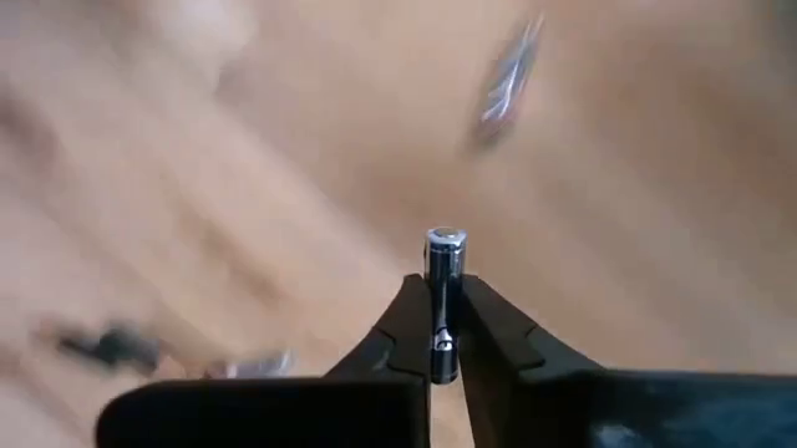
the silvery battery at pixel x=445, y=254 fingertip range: 2 cm
